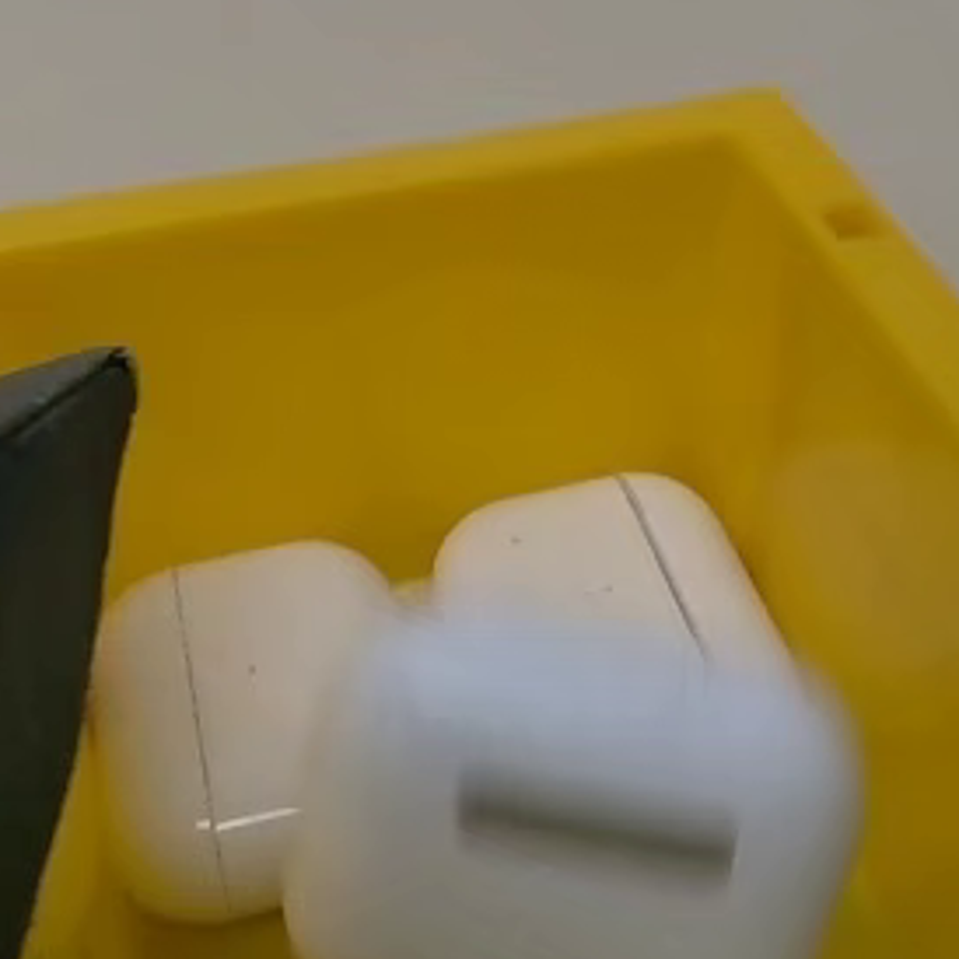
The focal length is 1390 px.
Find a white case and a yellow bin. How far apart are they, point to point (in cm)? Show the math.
White case: at (579, 834), depth ≈ 13.3 cm
Yellow bin: at (393, 414), depth ≈ 18.7 cm
Gap in the image plane ≈ 4.3 cm
Depth gap = 18.7 − 13.3 = 5.4 cm
Straight-line distance = √(gap in the image plane² + depth gap²) = √(4.3² + 5.4²) = 6.9 cm
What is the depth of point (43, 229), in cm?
16.4
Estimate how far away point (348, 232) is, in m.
0.175
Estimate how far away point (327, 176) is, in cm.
17.4
